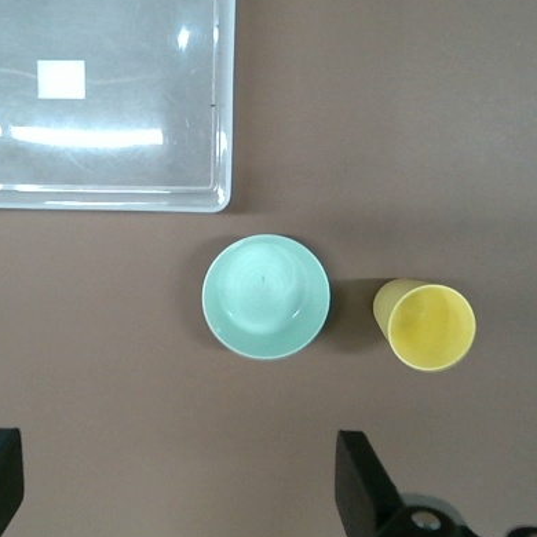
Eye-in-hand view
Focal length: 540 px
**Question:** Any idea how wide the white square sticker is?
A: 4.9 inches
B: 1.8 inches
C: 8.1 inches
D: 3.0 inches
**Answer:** B

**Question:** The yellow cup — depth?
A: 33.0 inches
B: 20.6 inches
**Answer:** B

